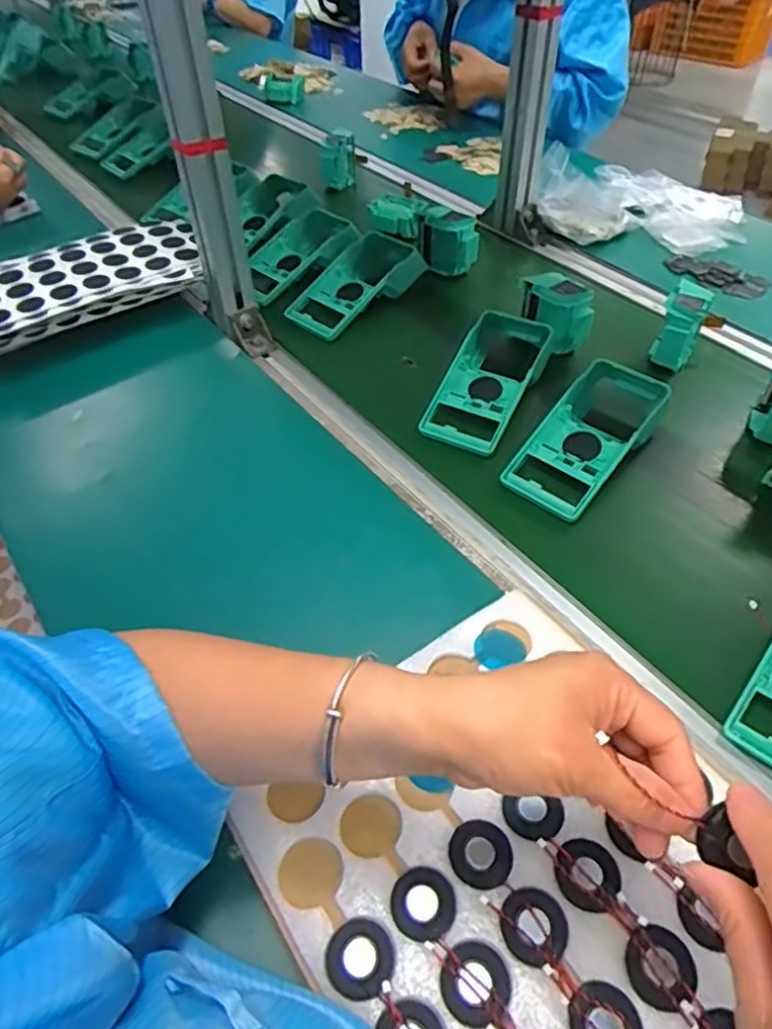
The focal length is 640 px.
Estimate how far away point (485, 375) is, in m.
0.65
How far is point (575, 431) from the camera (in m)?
0.58
